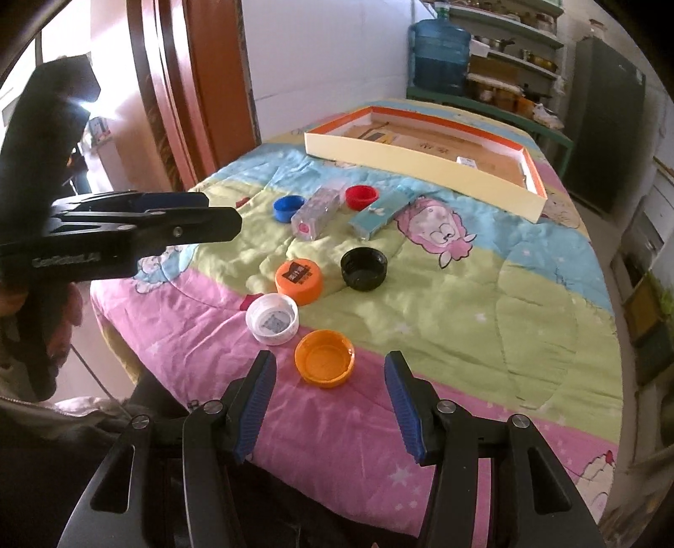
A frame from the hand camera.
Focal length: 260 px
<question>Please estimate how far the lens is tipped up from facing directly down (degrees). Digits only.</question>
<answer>42</answer>
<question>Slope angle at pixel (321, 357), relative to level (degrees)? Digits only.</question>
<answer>4</answer>
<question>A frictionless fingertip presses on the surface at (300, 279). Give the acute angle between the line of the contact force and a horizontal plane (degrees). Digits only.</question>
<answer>88</answer>
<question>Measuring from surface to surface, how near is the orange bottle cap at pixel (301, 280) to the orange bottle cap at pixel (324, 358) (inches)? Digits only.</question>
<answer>1.0</answer>
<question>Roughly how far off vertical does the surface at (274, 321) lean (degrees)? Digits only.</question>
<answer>69</answer>
